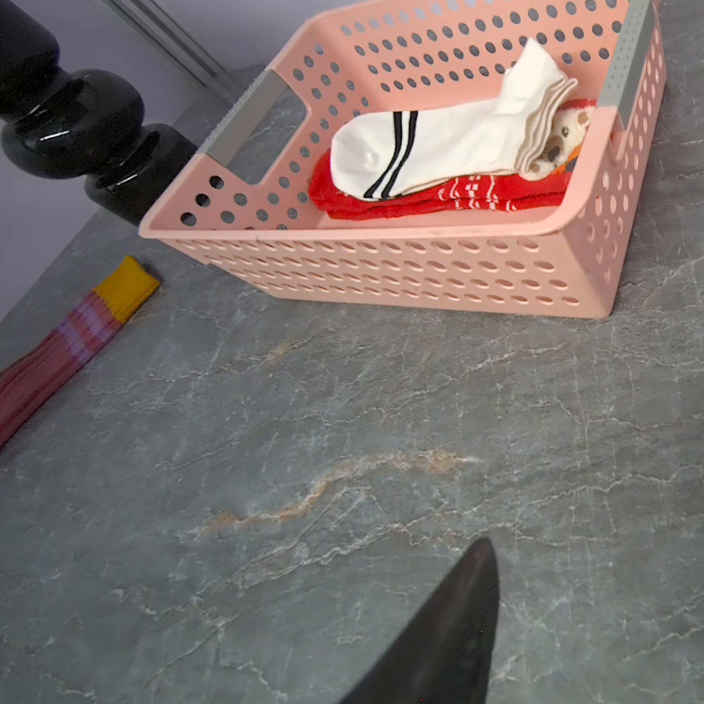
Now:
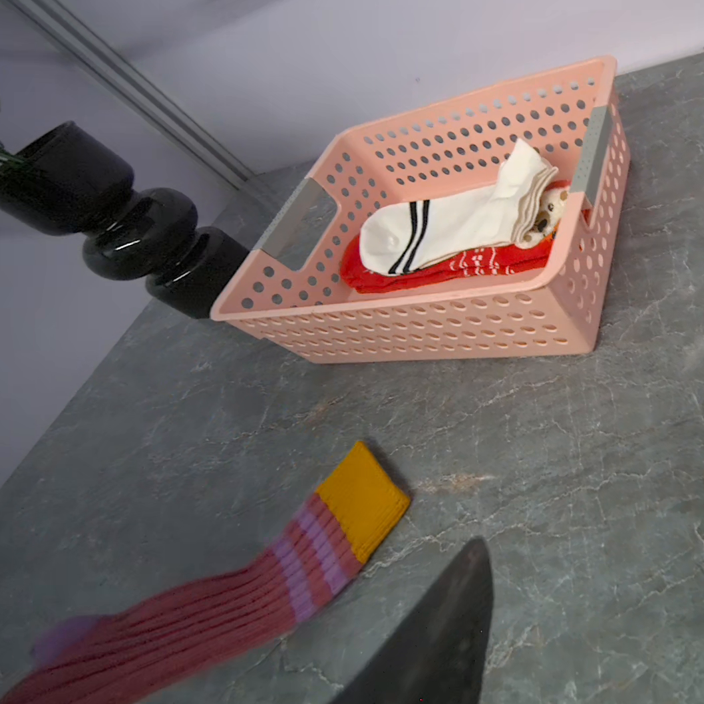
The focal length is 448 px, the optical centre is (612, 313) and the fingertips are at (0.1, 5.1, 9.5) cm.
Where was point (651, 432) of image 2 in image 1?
[679, 427]
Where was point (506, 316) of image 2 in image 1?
[503, 265]
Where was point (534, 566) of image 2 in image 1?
[523, 579]
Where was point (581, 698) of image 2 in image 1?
out of view
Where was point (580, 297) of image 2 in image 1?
[599, 248]
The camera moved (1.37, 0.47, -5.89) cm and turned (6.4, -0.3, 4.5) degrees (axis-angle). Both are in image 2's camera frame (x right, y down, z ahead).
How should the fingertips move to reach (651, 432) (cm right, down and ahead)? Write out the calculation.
Same point in image 1: (679, 427)
Lens distortion: small
Without the rotation = (679, 427) rotated by (-6.4, 0.3, -4.5) degrees = (695, 476)
Disparity in x = 695 - 651 = 44 px
Pixels from centre = 695 - 612 = 83 px
Depth = (focal length × move right - pixels from centre × move ahead) / disparity = (448 × 1.37 - 83 × (-5.89)) / 44 = (613.76 - (-488.87)) / 44 = 1102.63 / 44 = 25.1 cm
Right of the camera ≈ 2.2 cm
Down from the camera ≈ 6.2 cm
Offset = (right, down, depth) - fingertips = (2.2, 6.2, 25.1) - (0.1, 5.1, 9.5) = (2.1, 1.1, 15.6) cm
Between the fingers? no
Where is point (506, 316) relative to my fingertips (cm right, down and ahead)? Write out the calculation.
Same point in image 1: (503, 265)
Lens distortion: small
Without the rotation = (503, 265) rotated by (-6.4, 0.3, -4.5) degrees = (505, 324)
Disparity in y = 324 - 316 = 8 px, too small to triangulate
Depth by eye ≈ 26.5 cm
Right of the camera = (x - centre x) × depth / focal length = (506 - 612) × 26.5 / 448 = -6.3 cm
Down from the camera = (y - centre y) × depth / focal length = (316 - 313) × 26.5 / 448 = 0.2 cm
Offset = (right, down, depth) - fingertips = (-6.3, 0.2, 26.5) - (0.1, 5.1, 9.5) = (-6.4, -4.9, 17.0) cm
Between the fingers? no
